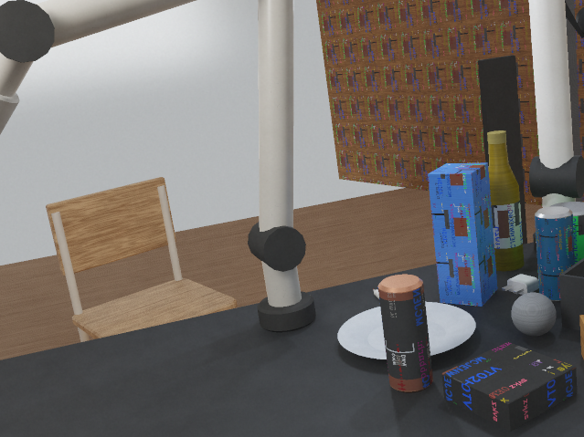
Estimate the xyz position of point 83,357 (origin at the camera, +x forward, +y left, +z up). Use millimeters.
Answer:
(1112, 313, -209)

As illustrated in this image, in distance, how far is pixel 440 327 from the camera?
1.01 m

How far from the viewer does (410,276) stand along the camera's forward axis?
2.793ft

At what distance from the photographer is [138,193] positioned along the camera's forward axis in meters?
2.60

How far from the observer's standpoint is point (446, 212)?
1.05 m

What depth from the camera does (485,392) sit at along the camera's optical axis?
0.76 metres

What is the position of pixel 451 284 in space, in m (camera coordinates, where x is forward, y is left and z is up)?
(1.085, -0.241, -0.100)

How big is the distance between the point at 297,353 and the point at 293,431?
0.20m

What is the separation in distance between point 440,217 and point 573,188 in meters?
0.27

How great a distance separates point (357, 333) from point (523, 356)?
10.18 inches

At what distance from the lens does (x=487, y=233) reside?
1078 mm

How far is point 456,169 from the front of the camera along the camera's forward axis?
41.65 inches

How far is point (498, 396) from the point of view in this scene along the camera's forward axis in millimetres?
753

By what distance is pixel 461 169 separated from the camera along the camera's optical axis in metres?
1.05

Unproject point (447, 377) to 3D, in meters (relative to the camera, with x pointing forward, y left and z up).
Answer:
(0.814, -0.177, -0.181)
